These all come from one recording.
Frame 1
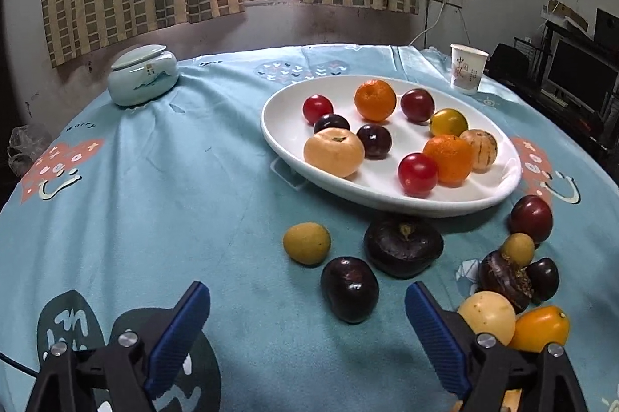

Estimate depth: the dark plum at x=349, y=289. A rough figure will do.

Around 5 inches.

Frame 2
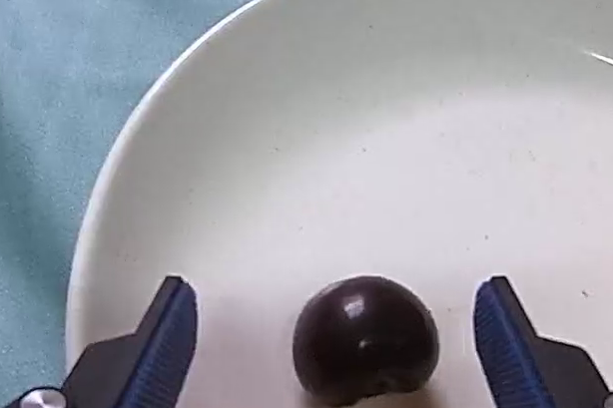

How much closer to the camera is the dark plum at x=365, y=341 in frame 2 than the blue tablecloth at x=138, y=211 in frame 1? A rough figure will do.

3 inches.

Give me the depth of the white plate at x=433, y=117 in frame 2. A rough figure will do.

Around 8 inches.

